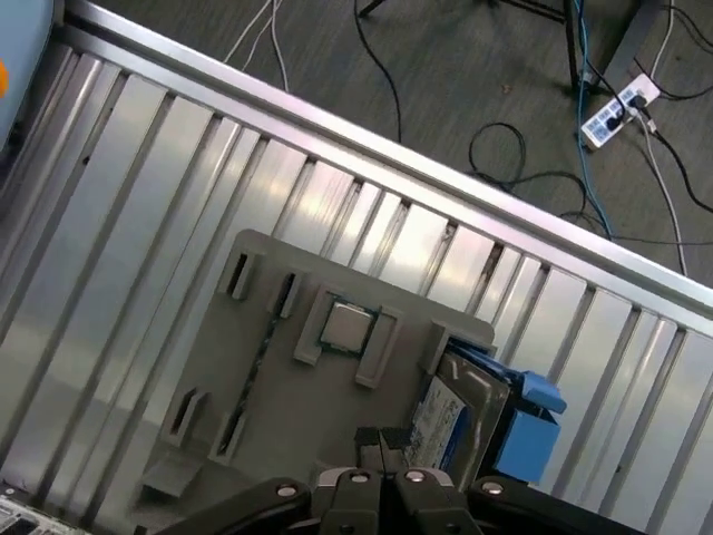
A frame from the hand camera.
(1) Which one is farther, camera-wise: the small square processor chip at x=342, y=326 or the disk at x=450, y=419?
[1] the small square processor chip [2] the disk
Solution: 1
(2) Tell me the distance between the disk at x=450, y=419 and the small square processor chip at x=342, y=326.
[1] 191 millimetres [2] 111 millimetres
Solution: 2
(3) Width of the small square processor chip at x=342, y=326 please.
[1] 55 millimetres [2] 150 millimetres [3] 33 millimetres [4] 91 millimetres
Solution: 3
